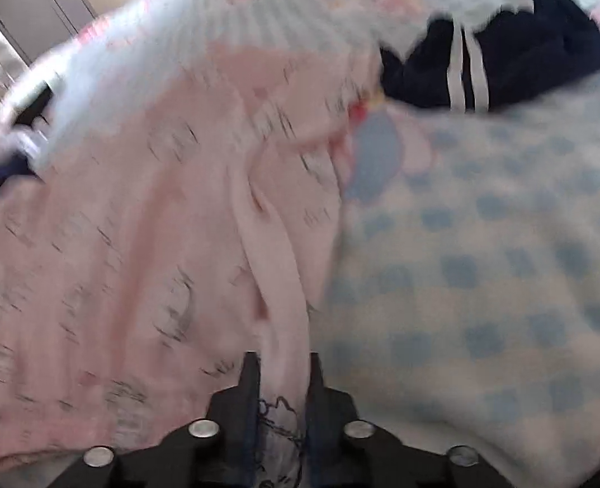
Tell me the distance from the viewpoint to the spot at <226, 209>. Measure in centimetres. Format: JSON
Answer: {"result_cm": 18.9}
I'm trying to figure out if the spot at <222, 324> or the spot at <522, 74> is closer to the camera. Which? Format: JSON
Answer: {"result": "spot at <222, 324>"}
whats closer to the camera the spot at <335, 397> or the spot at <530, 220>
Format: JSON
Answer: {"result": "spot at <335, 397>"}
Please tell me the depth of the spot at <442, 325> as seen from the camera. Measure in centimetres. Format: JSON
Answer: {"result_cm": 11.9}
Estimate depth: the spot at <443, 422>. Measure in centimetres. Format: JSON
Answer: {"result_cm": 10.5}
